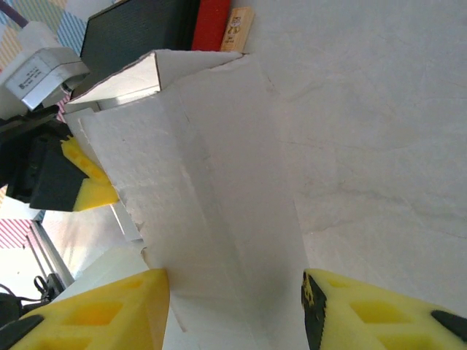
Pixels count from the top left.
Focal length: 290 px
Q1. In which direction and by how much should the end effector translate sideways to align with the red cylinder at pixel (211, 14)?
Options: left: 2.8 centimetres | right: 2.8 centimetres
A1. left: 2.8 centimetres

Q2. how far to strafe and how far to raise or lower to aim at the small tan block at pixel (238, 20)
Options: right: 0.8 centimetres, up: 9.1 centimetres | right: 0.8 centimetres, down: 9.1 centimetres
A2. right: 0.8 centimetres, up: 9.1 centimetres

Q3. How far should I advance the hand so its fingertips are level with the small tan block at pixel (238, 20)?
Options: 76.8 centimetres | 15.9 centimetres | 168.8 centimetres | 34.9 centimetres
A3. 34.9 centimetres

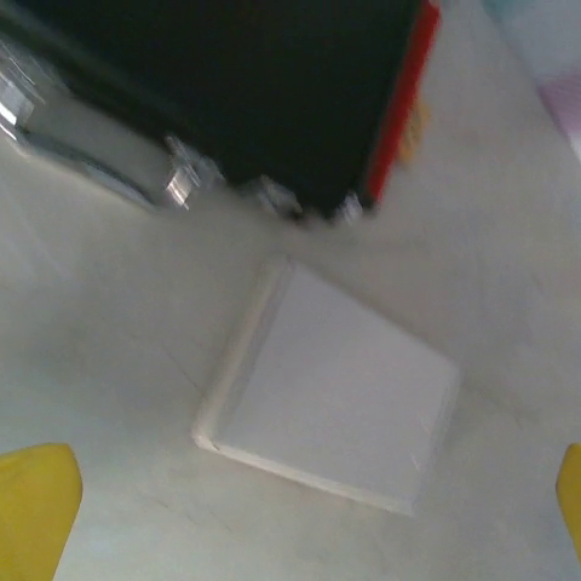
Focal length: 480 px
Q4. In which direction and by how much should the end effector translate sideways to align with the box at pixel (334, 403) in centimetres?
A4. Right: 1.4 centimetres.

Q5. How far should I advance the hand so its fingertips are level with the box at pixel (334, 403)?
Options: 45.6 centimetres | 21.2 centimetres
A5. 21.2 centimetres

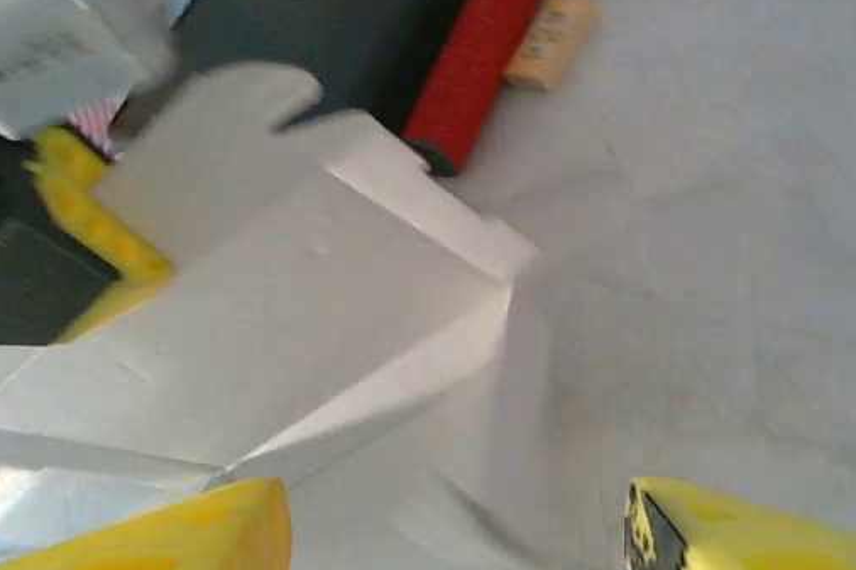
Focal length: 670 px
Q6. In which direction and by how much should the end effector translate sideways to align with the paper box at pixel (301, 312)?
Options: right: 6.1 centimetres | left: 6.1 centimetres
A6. left: 6.1 centimetres

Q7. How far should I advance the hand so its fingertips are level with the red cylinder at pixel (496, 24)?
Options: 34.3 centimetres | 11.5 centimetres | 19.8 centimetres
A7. 34.3 centimetres

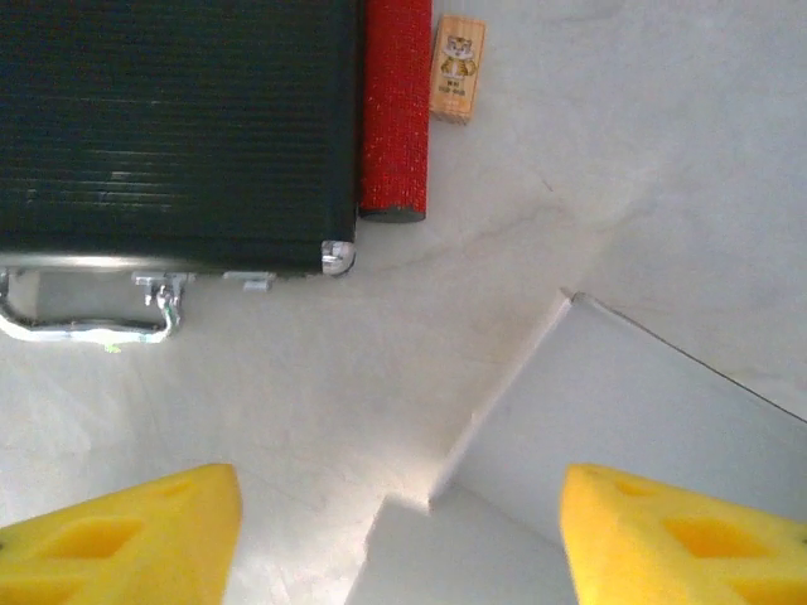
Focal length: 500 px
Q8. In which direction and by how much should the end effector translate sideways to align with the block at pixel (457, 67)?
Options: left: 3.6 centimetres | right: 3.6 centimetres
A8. right: 3.6 centimetres

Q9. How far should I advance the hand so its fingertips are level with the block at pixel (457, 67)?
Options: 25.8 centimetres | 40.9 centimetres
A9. 25.8 centimetres

